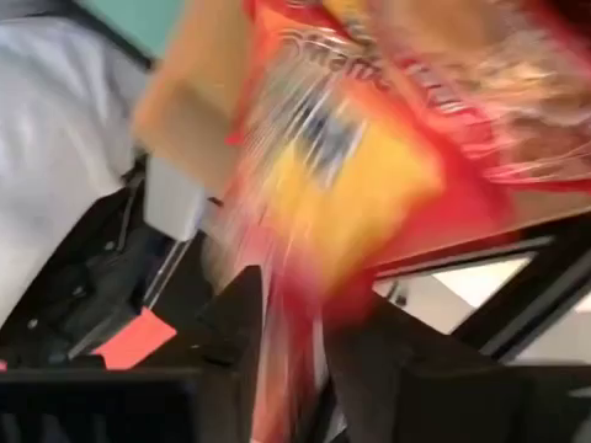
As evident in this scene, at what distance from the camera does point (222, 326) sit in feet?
0.23

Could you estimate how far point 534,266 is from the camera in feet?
0.63

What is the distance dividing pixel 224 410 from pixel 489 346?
0.18m

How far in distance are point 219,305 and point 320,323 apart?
2.6cm

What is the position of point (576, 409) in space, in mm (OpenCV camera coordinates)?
(26, 17, 39)

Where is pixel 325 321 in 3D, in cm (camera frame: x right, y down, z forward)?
(0.7, 2.3, 9.4)

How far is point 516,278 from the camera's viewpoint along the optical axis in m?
0.20

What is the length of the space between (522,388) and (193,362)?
0.137 ft

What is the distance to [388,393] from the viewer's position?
71 mm

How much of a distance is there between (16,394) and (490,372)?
0.05 metres

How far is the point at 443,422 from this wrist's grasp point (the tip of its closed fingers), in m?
0.06

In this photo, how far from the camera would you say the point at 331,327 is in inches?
3.63

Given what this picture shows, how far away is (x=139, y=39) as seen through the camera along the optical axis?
10.95 inches

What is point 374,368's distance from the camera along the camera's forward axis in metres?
0.08

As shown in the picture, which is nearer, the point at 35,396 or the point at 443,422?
the point at 35,396

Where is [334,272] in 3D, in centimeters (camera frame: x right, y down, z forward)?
(0.9, 1.2, 9.4)

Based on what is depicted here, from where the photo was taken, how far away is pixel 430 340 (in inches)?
2.77

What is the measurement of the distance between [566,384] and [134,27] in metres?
0.31

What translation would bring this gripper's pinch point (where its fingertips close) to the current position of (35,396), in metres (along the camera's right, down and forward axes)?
(-0.024, -0.004, -0.077)

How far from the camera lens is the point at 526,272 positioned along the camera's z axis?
194 millimetres

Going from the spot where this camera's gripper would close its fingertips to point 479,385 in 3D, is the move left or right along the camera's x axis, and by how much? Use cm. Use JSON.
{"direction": "right", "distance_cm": 2.0}
